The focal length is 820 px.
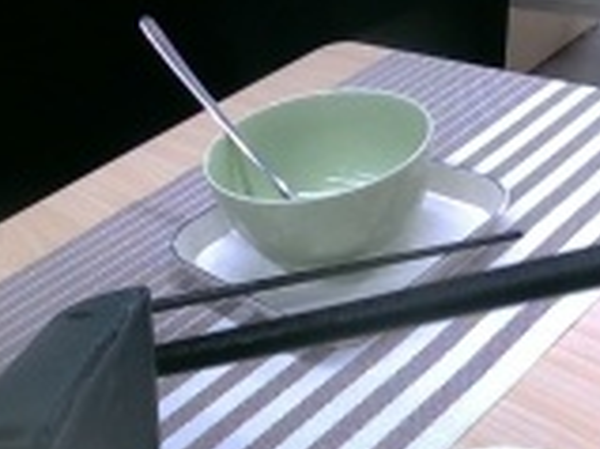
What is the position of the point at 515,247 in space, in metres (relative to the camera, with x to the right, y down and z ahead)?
(0.115, 0.012, 0.434)

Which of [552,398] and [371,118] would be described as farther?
[371,118]

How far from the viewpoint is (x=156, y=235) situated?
0.517 metres

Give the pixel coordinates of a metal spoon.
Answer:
(213,103)

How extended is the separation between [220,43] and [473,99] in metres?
0.566

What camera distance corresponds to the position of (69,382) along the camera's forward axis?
0.065 meters

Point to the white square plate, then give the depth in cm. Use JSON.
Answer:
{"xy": [439, 224], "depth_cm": 46.0}

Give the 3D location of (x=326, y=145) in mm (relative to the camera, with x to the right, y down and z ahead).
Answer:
(16, -46, 485)

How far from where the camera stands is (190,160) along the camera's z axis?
1.961ft

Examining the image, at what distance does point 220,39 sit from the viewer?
108.7 centimetres

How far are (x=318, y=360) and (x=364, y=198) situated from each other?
80 millimetres

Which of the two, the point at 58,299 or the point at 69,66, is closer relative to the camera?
the point at 58,299

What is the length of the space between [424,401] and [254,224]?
0.120 m

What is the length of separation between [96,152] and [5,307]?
0.545m

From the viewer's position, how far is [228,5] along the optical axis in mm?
1082

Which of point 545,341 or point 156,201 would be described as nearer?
point 545,341

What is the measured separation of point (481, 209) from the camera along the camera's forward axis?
1.518 ft

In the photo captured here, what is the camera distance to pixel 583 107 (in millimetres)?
548

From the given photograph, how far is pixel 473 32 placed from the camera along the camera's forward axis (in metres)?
1.441
